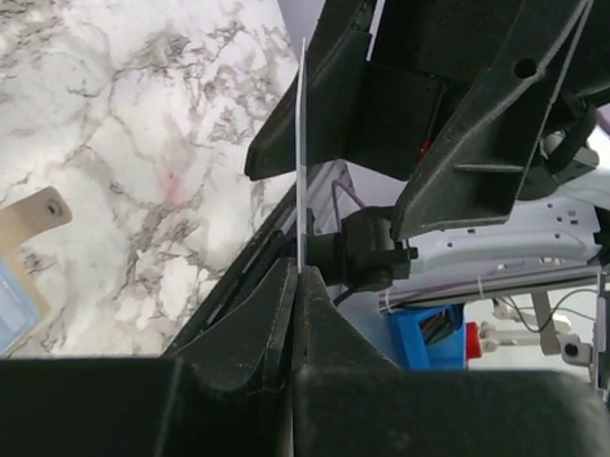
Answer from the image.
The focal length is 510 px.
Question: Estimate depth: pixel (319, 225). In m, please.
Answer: Maybe 0.722 m.

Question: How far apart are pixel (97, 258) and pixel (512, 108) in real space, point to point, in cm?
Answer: Straight line: 27.3 cm.

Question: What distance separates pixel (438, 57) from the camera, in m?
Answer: 0.221 m or so.

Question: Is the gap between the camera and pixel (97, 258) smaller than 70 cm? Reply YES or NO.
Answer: YES

